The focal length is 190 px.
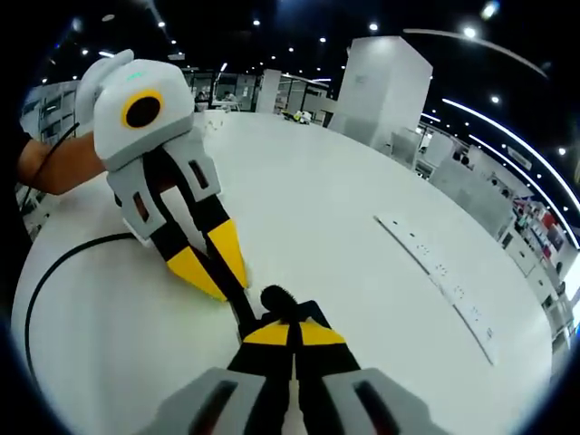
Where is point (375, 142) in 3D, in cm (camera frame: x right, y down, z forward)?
(115.2, -120.7, 226.2)

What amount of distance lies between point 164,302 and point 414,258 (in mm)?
282

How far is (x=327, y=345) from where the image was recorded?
7.3 centimetres

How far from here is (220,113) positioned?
1.623 ft

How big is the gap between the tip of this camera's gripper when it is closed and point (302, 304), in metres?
0.01

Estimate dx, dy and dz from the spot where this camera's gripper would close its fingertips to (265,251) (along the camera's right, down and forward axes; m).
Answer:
(-0.036, -0.035, 0.052)

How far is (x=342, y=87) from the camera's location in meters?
2.42

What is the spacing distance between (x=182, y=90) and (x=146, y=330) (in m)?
0.16

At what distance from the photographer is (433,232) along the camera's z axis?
0.29 meters

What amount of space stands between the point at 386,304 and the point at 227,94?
703.1 cm

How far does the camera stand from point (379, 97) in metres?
1.93

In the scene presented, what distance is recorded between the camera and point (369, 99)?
2067 mm

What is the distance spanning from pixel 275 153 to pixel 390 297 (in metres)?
0.40

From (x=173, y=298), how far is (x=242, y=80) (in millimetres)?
7100

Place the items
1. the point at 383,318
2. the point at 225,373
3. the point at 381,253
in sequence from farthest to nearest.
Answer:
1. the point at 381,253
2. the point at 383,318
3. the point at 225,373

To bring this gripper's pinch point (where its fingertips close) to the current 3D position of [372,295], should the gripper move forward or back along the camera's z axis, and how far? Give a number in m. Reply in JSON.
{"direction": "forward", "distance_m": 0.032}

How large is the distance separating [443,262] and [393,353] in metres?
0.19

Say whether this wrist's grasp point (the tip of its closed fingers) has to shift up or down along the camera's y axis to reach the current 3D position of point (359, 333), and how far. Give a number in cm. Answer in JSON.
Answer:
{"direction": "down", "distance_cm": 2.6}

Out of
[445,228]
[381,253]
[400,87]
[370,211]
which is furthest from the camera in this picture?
[400,87]

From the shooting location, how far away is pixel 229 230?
12.7 centimetres

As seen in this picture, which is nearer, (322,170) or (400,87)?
(322,170)

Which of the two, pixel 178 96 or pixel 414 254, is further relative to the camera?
pixel 414 254

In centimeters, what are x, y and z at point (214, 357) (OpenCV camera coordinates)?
(-5.0, 8.1, 9.4)

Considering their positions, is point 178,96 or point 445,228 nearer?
point 178,96

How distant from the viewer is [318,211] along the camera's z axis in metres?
0.26

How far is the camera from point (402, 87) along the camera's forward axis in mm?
1792

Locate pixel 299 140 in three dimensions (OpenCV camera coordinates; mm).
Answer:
(26, -328, 642)
